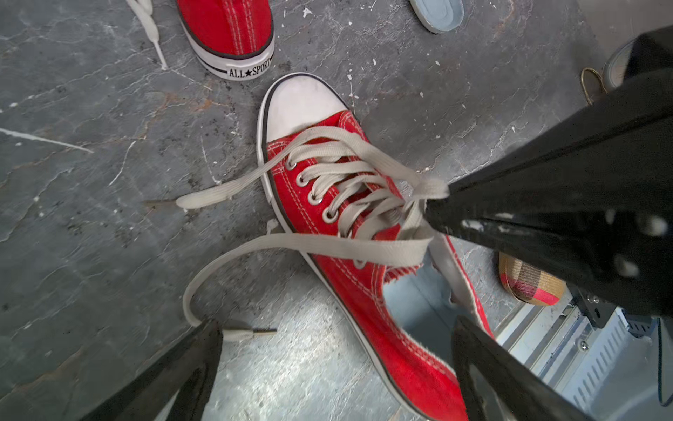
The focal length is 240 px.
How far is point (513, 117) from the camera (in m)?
0.300
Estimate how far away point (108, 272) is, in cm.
15.1
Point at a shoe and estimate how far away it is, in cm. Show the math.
Location: (228, 28)
Opposite edges: (188, 40), (273, 40)
Span in the image = 273 - 188 = 85 px
Physical span ≈ 6.0 cm
Distance = focal length × physical span / span in the image = 240 × 6.0 / 85 = 16.9 cm
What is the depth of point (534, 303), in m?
0.226
